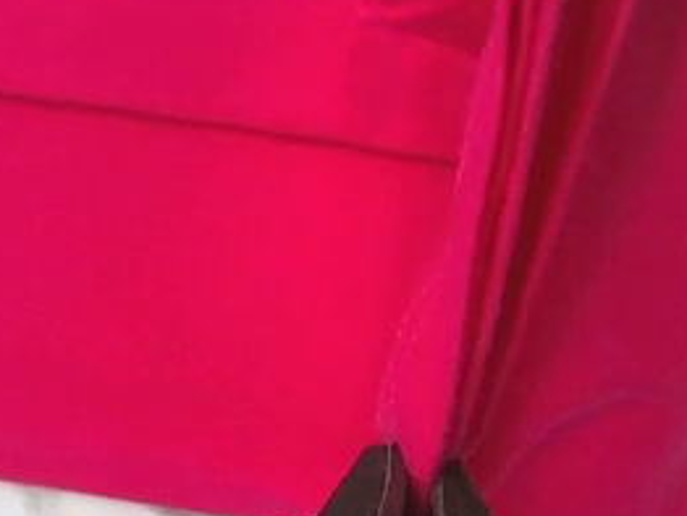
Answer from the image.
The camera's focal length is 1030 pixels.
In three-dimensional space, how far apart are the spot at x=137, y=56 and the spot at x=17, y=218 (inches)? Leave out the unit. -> 2.0
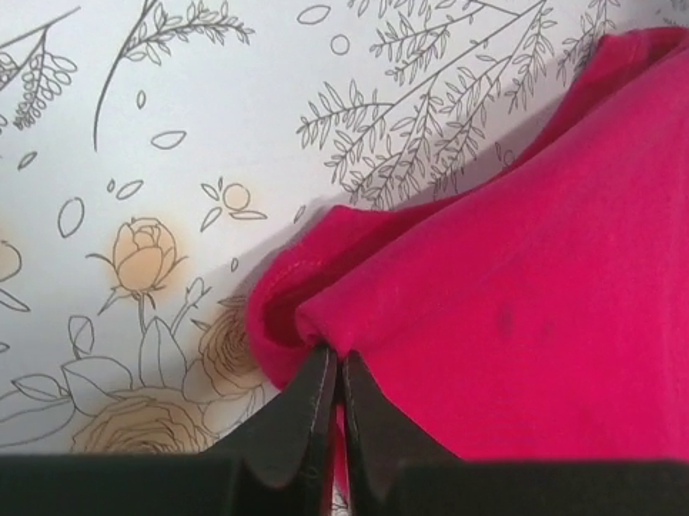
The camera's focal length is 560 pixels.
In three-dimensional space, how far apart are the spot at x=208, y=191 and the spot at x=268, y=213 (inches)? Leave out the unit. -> 0.7
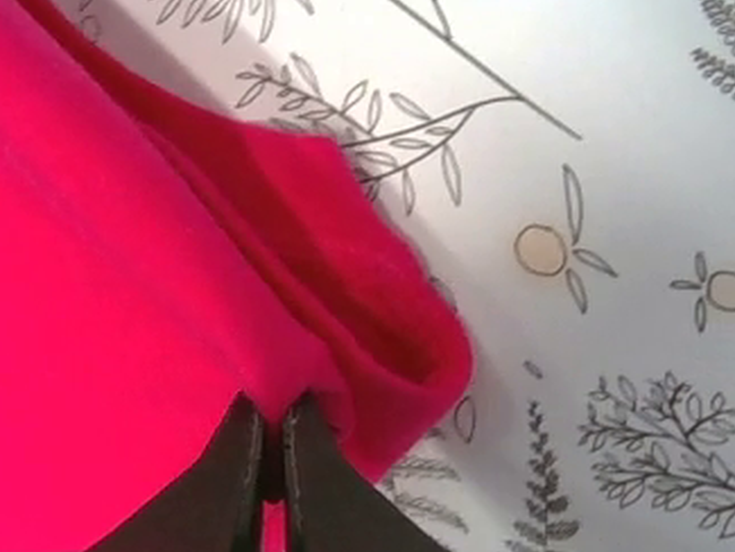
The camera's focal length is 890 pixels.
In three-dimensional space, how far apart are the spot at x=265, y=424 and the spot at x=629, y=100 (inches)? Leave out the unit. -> 2.8
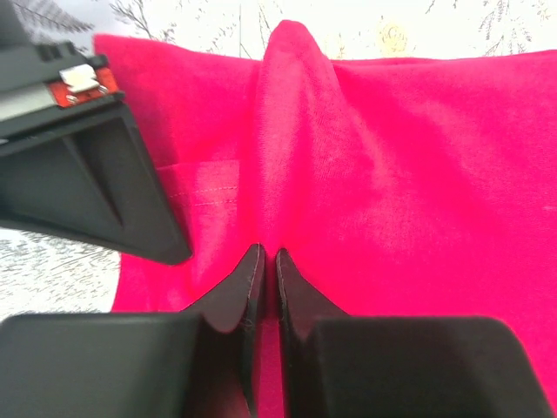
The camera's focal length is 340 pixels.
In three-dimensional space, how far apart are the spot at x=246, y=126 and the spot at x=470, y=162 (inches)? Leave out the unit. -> 4.4
